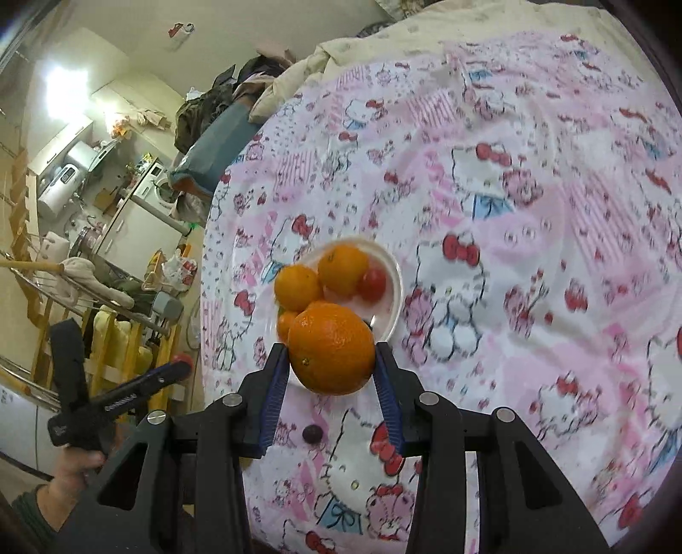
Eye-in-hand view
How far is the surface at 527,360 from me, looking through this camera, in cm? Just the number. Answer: 17.5
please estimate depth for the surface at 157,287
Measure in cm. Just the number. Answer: 181.7
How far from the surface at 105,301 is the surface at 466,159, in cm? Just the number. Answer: 158.3
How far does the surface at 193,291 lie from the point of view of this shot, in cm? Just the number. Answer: 180.6
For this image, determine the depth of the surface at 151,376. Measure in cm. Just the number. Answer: 19.7
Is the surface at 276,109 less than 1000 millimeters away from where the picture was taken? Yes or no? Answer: Yes
